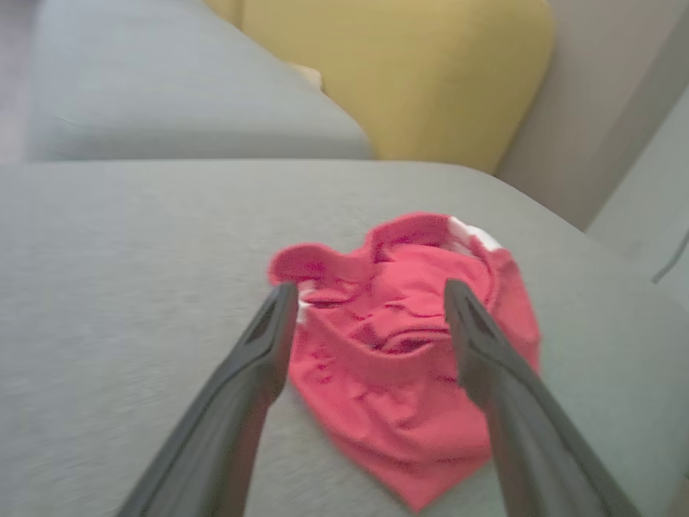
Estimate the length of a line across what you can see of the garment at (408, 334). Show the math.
Actual span: about 15.8 cm
Edge pixels: (378, 226), (450, 486)
Span in the image = sqrt((450 - 378)^2 + (486 - 226)^2) = 270 px
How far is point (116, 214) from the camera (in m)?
0.28
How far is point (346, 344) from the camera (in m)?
0.20
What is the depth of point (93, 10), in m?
0.83
